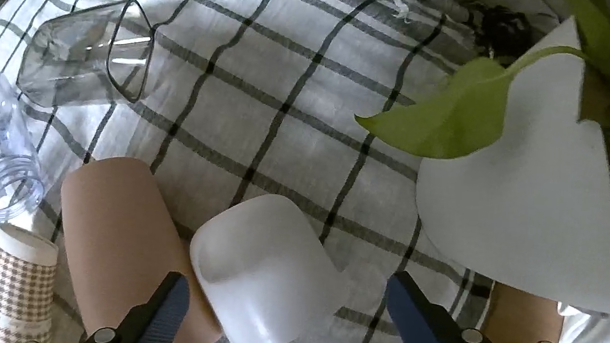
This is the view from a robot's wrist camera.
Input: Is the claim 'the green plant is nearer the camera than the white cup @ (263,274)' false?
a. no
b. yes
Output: a. no
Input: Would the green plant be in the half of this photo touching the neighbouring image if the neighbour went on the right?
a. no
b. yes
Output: b. yes
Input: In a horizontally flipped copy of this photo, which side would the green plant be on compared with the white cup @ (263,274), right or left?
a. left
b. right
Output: a. left
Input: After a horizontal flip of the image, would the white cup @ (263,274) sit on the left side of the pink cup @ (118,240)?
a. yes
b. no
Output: a. yes
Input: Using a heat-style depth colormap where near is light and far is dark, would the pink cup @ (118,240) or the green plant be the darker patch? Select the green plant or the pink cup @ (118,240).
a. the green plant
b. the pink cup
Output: b. the pink cup
